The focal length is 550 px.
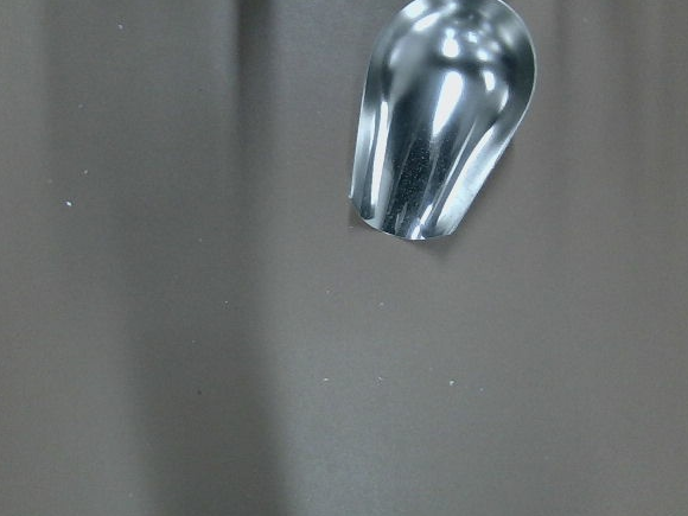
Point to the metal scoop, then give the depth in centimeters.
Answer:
(443, 113), 33.1 centimeters

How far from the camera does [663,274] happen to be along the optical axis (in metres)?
0.364

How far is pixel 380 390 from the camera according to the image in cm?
36.2

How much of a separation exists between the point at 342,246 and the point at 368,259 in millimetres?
19

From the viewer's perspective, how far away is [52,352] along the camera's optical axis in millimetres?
354

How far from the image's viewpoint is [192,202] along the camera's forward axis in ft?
1.158

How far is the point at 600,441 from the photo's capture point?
0.368 meters

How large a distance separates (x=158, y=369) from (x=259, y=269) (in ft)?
0.304

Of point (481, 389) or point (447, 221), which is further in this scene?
point (481, 389)

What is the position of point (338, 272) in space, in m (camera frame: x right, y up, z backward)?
(-0.004, -0.009, -0.358)

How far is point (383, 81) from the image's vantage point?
0.328 m

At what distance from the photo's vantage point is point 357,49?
35.2 centimetres

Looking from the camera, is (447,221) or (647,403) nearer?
(447,221)

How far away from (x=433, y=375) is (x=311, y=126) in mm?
181

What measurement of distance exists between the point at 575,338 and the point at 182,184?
10.89 inches

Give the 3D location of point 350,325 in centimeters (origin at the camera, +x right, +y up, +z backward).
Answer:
(0.4, -4.4, -35.9)

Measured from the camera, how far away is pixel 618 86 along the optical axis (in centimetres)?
35.8
